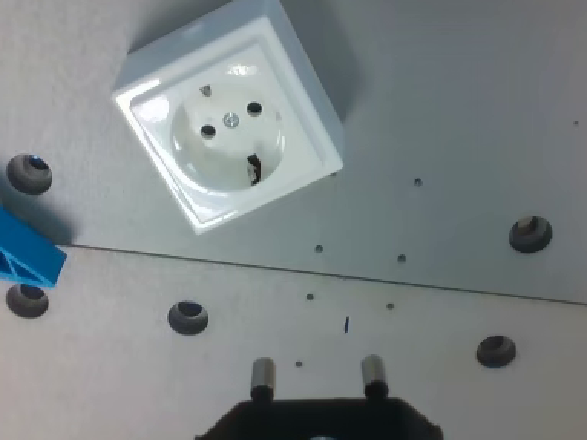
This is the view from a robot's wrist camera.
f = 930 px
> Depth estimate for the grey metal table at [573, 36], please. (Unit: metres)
0.363
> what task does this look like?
likely plugging into a power socket
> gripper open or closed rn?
can't tell for sure, two metal prongs visible with a gap between them
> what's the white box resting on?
It's resting on the grey metal surface with holes in it.
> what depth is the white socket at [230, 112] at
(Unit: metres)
0.337
